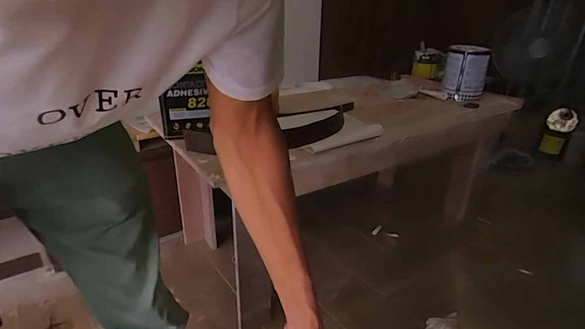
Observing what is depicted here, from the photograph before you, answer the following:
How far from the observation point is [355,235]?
61.56 inches

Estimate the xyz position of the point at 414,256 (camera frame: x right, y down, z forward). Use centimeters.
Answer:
(45.4, 34.3, 135.5)

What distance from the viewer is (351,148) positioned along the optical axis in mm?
1052

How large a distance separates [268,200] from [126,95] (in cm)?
18.7

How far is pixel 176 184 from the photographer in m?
1.354

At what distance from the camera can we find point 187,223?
1415mm

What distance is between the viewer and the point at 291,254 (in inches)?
16.45

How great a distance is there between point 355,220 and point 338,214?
0.090 m

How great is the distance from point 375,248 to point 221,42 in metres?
1.334

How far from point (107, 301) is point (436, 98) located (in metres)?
1.424

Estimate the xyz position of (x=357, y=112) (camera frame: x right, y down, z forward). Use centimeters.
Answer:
(26.3, -20.9, 146.6)

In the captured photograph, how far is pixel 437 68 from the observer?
2.256 meters

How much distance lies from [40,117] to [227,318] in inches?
40.40

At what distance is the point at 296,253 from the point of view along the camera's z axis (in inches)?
16.46

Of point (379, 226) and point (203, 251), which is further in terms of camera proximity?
point (379, 226)

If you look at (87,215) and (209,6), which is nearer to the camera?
(209,6)

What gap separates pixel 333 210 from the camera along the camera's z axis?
1.717m

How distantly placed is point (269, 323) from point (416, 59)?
1977 mm

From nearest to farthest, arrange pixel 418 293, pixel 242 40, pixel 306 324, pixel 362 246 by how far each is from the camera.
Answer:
pixel 242 40 → pixel 306 324 → pixel 418 293 → pixel 362 246

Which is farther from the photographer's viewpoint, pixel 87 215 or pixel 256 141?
pixel 87 215

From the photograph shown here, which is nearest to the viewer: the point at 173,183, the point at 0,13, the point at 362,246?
the point at 0,13

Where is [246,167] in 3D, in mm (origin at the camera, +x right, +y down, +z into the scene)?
(-50, 3, 392)

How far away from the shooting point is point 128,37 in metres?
0.230
